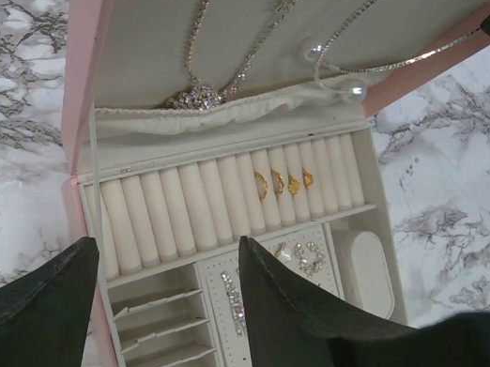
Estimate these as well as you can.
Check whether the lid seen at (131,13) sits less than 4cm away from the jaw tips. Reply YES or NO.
NO
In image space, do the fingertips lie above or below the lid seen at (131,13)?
below
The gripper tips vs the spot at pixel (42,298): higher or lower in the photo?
higher
